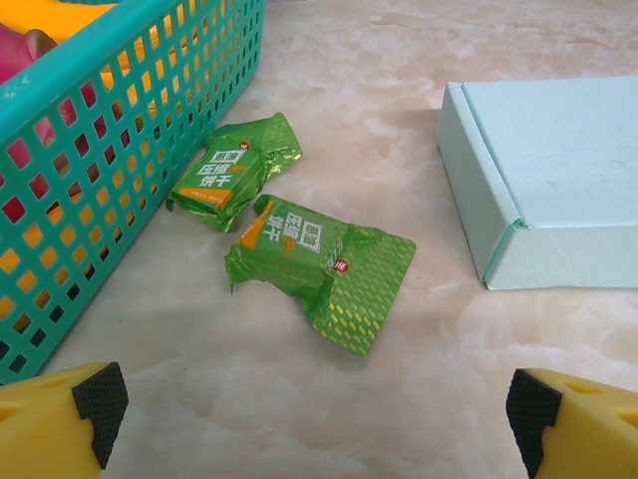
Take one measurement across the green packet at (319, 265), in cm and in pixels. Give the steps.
Real span: about 7.2 cm
Endpoints: (247, 229), (392, 302)
Apparent span = sqrt((392 - 247)^2 + (302 - 229)^2) = 162 px
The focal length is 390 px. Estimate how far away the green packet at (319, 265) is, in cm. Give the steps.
Distance = focal length * real span / apparent span = 390 * 7.2 / 162 = 17.3 cm
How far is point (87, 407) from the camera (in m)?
0.081
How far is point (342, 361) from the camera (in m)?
0.159
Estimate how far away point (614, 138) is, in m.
0.173
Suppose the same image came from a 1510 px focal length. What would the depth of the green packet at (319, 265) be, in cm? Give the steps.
Distance = focal length * real span / apparent span = 1510 * 7.2 / 162 = 67.1 cm
